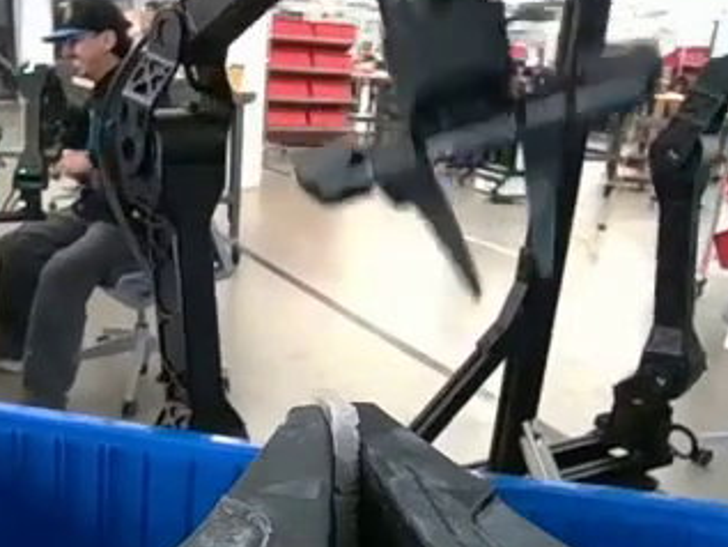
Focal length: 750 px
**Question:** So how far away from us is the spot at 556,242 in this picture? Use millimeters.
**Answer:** 728 millimeters.

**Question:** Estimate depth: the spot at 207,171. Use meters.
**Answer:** The depth is 0.581 meters.

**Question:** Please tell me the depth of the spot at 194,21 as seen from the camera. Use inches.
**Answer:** Maybe 20.7 inches.

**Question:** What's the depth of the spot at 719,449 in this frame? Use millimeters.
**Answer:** Roughly 2338 millimeters from the viewpoint.

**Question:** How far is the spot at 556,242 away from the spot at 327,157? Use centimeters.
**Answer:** 35.4 centimeters

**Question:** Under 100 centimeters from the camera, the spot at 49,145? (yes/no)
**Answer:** no

